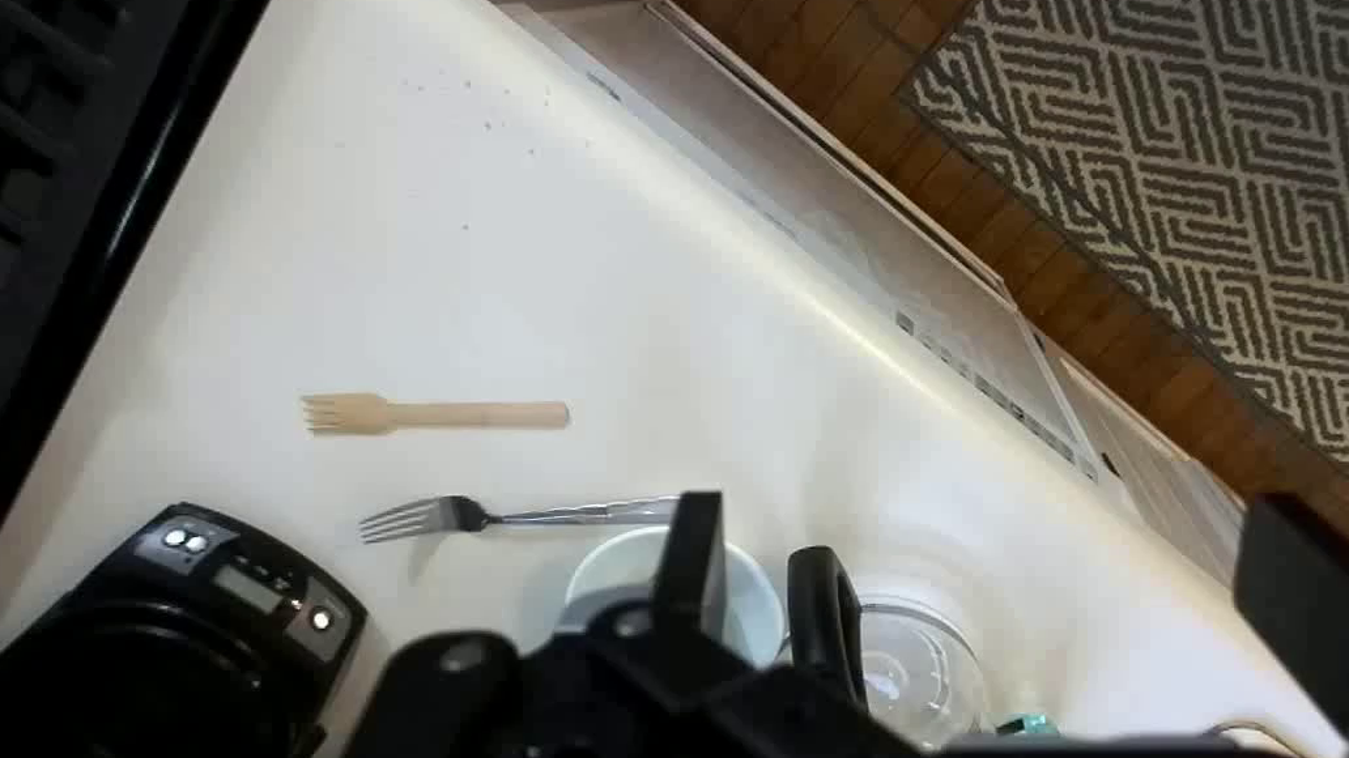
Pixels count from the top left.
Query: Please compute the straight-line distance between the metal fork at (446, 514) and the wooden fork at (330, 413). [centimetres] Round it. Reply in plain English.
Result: About 9 centimeters apart.
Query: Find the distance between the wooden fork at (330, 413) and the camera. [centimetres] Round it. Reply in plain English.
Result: About 58 centimeters from the camera.
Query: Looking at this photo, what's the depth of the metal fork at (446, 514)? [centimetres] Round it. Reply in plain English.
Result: Somewhere near 60 centimeters.
